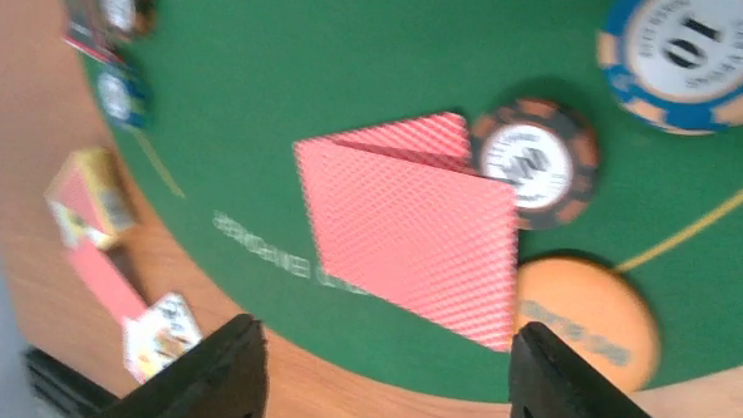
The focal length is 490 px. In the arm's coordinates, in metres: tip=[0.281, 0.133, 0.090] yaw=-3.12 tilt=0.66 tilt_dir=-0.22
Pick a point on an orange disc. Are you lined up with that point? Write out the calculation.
Orange disc: pixel (585, 324)
Going straight down, the gripper lands at: (540, 226)
Offset right in the image ≈ 0.016 m
Offset up in the image ≈ -0.029 m
Image right, in the arm's axes = (cos(yaw), sin(yaw)) = (cos(-3.12), sin(-3.12)) = (-1.000, -0.022)
Image up, in the arm's axes = (-sin(yaw), cos(yaw)) = (0.022, -1.000)
Move = offset right · image right + offset up · image up = 0.016 · (-1.000, -0.022) + (-0.029) · (0.022, -1.000) = (-0.017, 0.029) m
Goal = tip + move = (0.281, 0.133) + (-0.017, 0.029) = (0.264, 0.162) m
Length of the move = √((-0.017)² + 0.029²) = 0.034 m
Lined up (within 0.02 m)? 0.034 ≥ 0.02, so no
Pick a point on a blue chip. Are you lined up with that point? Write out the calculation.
Blue chip: pixel (694, 42)
Going straight down, the gripper lands at: (540, 226)
Offset right in the image ≈ 0.032 m
Offset up in the image ≈ 0.056 m
Image right, in the arm's axes = (cos(yaw), sin(yaw)) = (cos(-3.12), sin(-3.12)) = (-1.000, -0.022)
Image up, in the arm's axes = (-sin(yaw), cos(yaw)) = (0.022, -1.000)
Move = offset right · image right + offset up · image up = 0.032 · (-1.000, -0.022) + 0.056 · (0.022, -1.000) = (-0.031, -0.057) m
Goal = tip + move = (0.281, 0.133) + (-0.031, -0.057) = (0.250, 0.076) m
Length of the move = √((-0.031)² + (-0.057)²) = 0.065 m
Lined up (within 0.02 m)? 0.065 ≥ 0.02, so no
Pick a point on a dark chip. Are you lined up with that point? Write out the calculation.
Dark chip: pixel (535, 158)
Going straight down, the gripper lands at: (540, 226)
Offset right in the image ≈ -0.004 m
Offset up in the image ≈ 0.022 m
Image right, in the arm's axes = (cos(yaw), sin(yaw)) = (cos(-3.12), sin(-3.12)) = (-1.000, -0.022)
Image up, in the arm's axes = (-sin(yaw), cos(yaw)) = (0.022, -1.000)
Move = offset right · image right + offset up · image up = -0.004 · (-1.000, -0.022) + 0.022 · (0.022, -1.000) = (0.004, -0.022) m
Goal = tip + move = (0.281, 0.133) + (0.004, -0.022) = (0.285, 0.111) m
Length of the move = √(0.004² + (-0.022)²) = 0.022 m
Lined up (within 0.02 m)? 0.022 ≥ 0.02, so no
